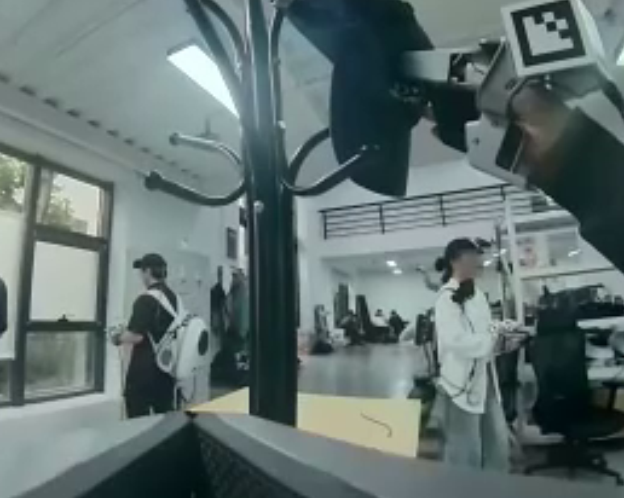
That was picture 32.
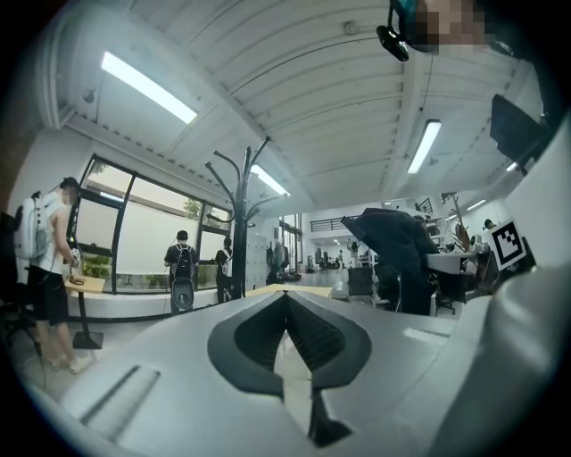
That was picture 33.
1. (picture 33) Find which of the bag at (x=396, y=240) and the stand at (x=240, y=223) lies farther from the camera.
The stand.
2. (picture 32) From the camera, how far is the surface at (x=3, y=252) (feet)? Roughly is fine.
7 feet.
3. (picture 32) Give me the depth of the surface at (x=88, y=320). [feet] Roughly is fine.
10 feet.
